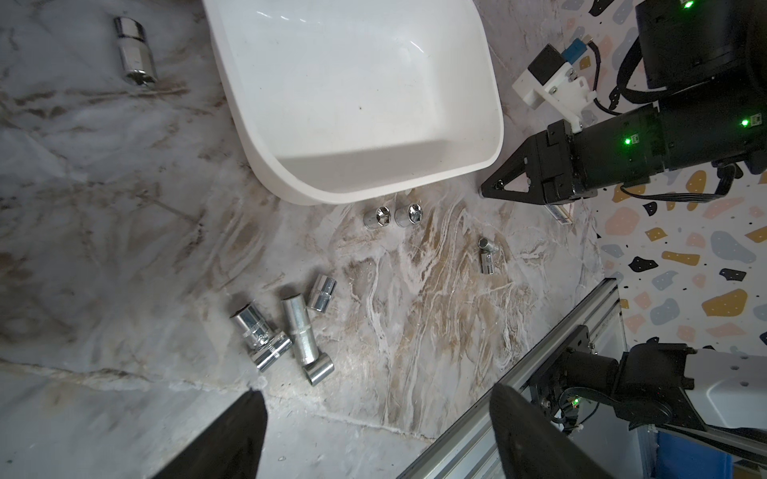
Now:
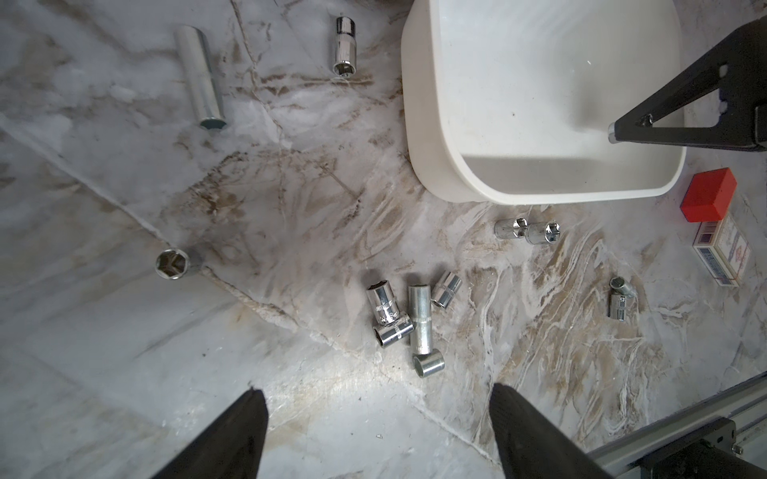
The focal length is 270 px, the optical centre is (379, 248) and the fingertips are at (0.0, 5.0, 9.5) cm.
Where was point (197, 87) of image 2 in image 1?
out of view
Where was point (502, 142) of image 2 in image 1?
[354, 137]
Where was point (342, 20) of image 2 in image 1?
[122, 22]
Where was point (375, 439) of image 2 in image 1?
[278, 463]
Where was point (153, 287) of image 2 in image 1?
out of view
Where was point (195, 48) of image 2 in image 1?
out of view
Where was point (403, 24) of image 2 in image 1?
[207, 24]
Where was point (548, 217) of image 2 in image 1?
[414, 199]
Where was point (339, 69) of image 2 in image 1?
[135, 79]
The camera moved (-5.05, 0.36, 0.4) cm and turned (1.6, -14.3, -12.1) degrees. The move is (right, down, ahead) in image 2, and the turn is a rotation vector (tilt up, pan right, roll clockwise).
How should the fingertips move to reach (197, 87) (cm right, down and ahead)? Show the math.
Same point in image 1: out of view, so can't triangulate
Depth by eye: about 15.1 cm
Right of the camera: about -10.2 cm
Down from the camera: about -8.5 cm
From the fingertips = (right, down, depth) - fingertips = (-10.2, -8.5, 15.1) - (0.0, 5.0, 9.5) = (-10.2, -13.5, 5.6) cm
Is that point where the fingertips would close? no
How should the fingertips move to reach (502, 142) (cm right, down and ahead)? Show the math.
Same point in image 1: (354, 137)
Lens distortion: small
Without the rotation = (354, 137) rotated by (-1.6, 14.3, 12.1) degrees = (445, 148)
Parallax in x = 445 - 502 = -57 px
Pixels from centre = 445 - 379 = 66 px
Depth = (focal length * move right - pixels from centre * move ahead) / parallax = (270 * (-5.05) - 66 * 0.4) / (-57) = (-1363.5 - 26.4) / (-57) = -1389.9 / (-57) = 24.4 cm
Right of the camera: about 11.2 cm
Down from the camera: about -9.0 cm
From the fingertips = (right, down, depth) - fingertips = (11.2, -9.0, 24.4) - (0.0, 5.0, 9.5) = (11.2, -14.0, 14.9) cm
Is that point where the fingertips would close? no
